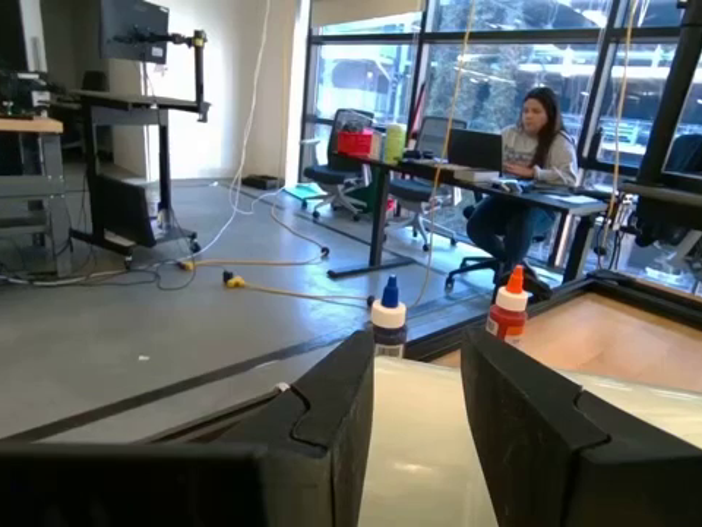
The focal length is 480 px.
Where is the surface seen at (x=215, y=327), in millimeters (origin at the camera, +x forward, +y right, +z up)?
(2405, -681, -322)

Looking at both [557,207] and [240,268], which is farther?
[240,268]

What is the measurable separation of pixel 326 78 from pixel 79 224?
286.6cm

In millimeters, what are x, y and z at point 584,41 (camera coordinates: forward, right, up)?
(3294, 1653, 1569)

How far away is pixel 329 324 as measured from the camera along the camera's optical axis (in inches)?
100.53

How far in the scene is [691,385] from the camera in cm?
49.4

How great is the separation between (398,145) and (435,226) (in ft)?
3.876

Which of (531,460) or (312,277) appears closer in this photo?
(531,460)

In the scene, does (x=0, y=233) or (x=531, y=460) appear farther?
(x=0, y=233)

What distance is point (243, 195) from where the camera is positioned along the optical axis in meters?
5.107

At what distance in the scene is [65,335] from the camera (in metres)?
2.203

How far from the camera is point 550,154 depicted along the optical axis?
2.692 metres

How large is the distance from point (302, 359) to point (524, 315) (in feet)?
6.042

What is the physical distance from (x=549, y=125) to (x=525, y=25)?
1.268 metres

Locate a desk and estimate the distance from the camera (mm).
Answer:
(552,199), 1972 mm

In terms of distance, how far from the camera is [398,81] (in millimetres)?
4416

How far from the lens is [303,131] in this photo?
17.165 ft

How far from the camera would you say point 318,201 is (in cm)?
503.4
